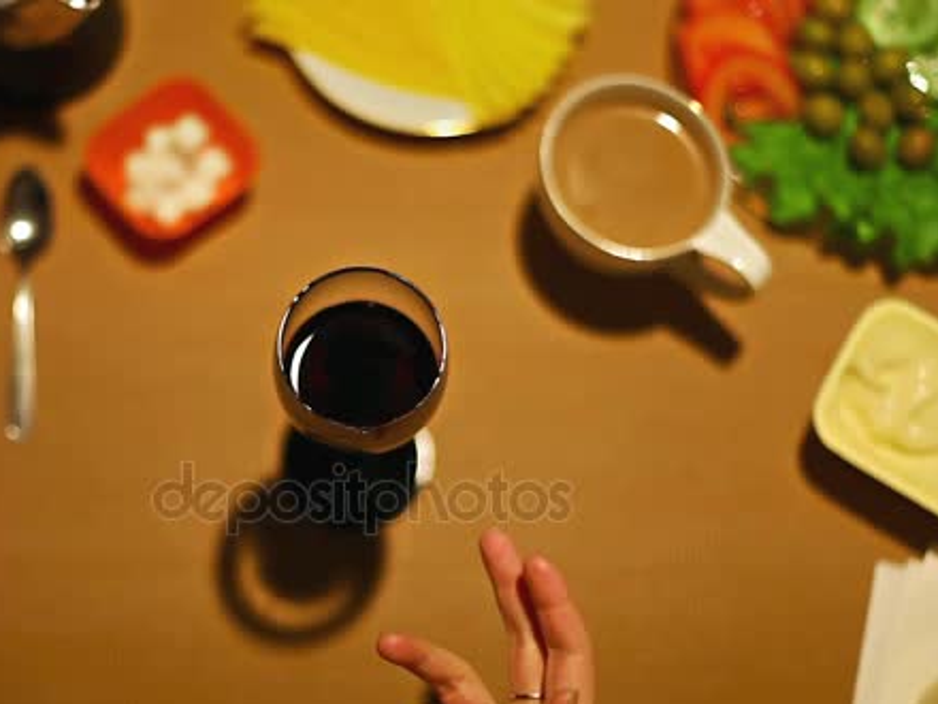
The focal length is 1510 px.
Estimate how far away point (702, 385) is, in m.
0.76
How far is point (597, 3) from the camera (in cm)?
81.3
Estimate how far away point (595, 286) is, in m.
0.77
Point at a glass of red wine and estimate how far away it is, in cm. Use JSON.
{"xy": [359, 393], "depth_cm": 68.4}
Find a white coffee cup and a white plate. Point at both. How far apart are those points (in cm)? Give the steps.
White coffee cup: at (674, 252), depth ≈ 73.1 cm
White plate: at (386, 101), depth ≈ 78.1 cm
Offset in the image plane ≈ 16.1 cm
Depth offset = 78.1 − 73.1 = 5.0 cm
Total distance = √(offset in the image plane² + depth offset²) = √(16.1² + 5.0²) = 16.9 cm
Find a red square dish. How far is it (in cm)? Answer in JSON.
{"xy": [135, 141], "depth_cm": 77.0}
